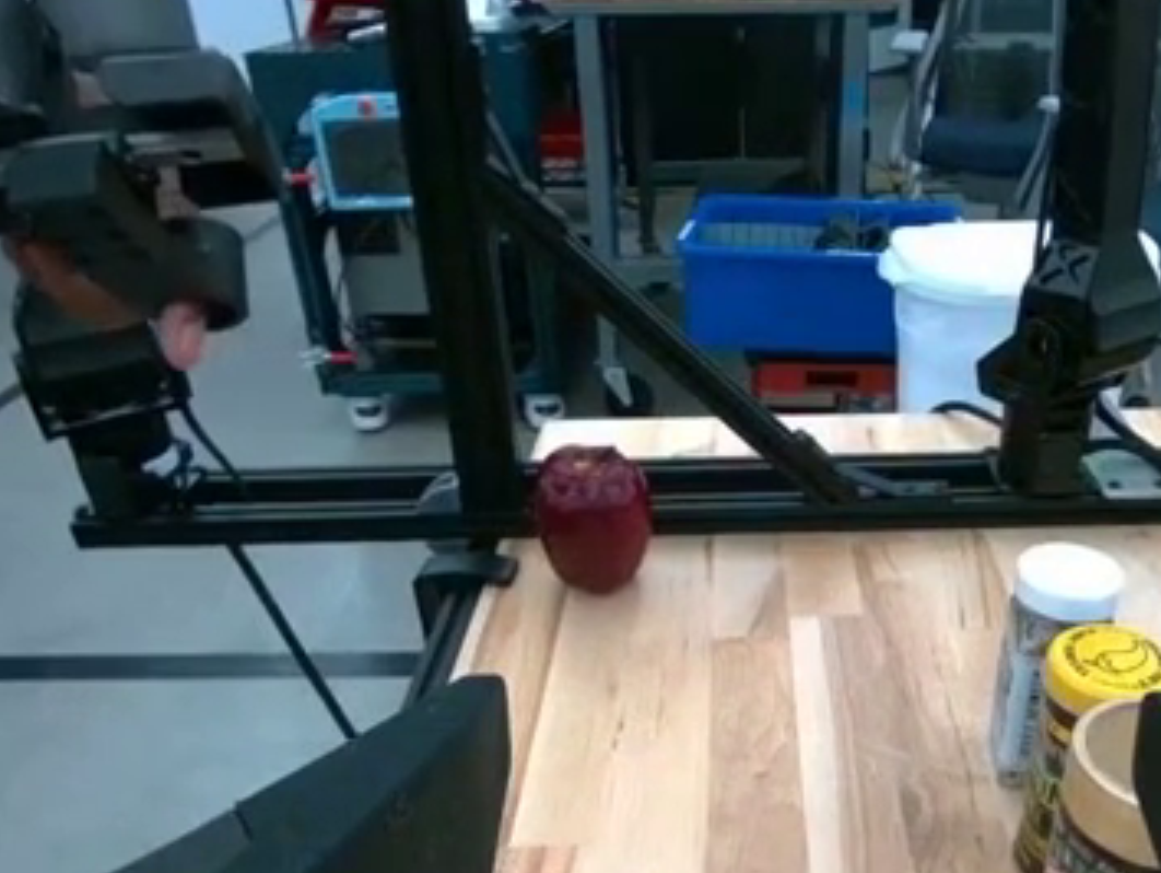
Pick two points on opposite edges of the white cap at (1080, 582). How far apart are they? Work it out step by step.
True size ≈ 4.4 cm
Edge pixels: (1018, 582), (1123, 582)
Apparent size = 1123 - 1018 = 105 px
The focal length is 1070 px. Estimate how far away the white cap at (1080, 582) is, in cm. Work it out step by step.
Depth = focal length · true size / apparent size = 1070 · 4.4 / 105 = 44.8 cm
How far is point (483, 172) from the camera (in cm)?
59.2
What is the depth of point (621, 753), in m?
0.52
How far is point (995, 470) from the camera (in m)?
0.73
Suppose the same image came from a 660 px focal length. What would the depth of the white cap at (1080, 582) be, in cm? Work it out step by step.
Depth = focal length · true size / apparent size = 660 · 4.4 / 105 = 27.7 cm
